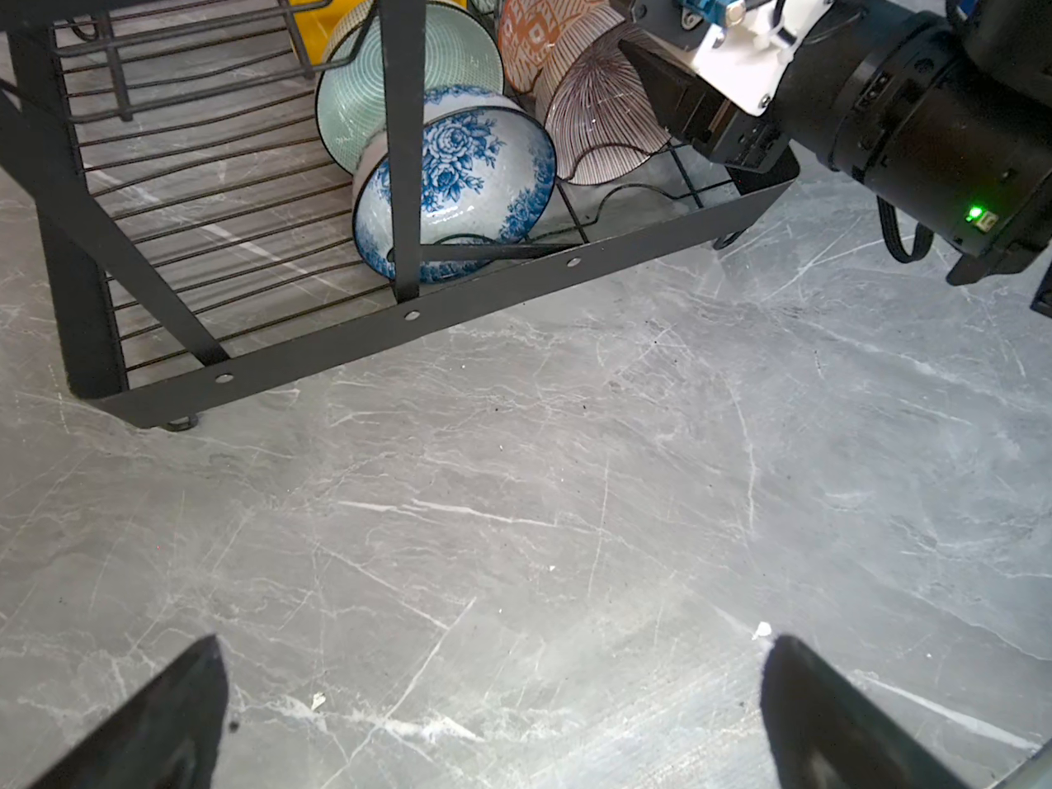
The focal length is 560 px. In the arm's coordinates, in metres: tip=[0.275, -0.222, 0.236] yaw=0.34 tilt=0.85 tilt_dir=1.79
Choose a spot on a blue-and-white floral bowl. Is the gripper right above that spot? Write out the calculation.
Blue-and-white floral bowl: pixel (488, 148)
Where the gripper would land: (433, 613)
Gap right in the picture ≈ 0.021 m
Gap up in the picture ≈ 0.241 m
Picture right, in the arm's axes = (cos(yaw), sin(yaw)) = (cos(0.34), sin(0.34)) = (0.943, 0.333)
Picture up, in the arm's axes = (-sin(yaw), cos(yaw)) = (-0.333, 0.943)
Move = gap right × picture right + gap up × picture up = 0.021 × (0.943, 0.333) + 0.241 × (-0.333, 0.943) = (-0.060, 0.234) m
Goal = tip + move = (0.275, -0.222) + (-0.060, 0.234) = (0.215, 0.012) m
Length of the move = √((-0.060)² + 0.234²) = 0.242 m
Lined up (within 0.02 m)? 0.242 ≥ 0.02, so no
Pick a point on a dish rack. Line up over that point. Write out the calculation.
Dish rack: pixel (147, 124)
Where the gripper would land: (433, 613)
Gap right in the picture ≈ -0.200 m
Gap up in the picture ≈ 0.280 m
Picture right, in the arm's axes = (cos(yaw), sin(yaw)) = (cos(0.34), sin(0.34)) = (0.943, 0.333)
Picture up, in the arm's axes = (-sin(yaw), cos(yaw)) = (-0.333, 0.943)
Move = gap right × picture right + gap up × picture up = -0.200 × (0.943, 0.333) + 0.280 × (-0.333, 0.943) = (-0.282, 0.197) m
Goal = tip + move = (0.275, -0.222) + (-0.282, 0.197) = (-0.007, -0.025) m
Length of the move = √((-0.282)² + 0.197²) = 0.344 m
Lined up to begin with (within 0.02 m)? 0.344 ≥ 0.02, so no
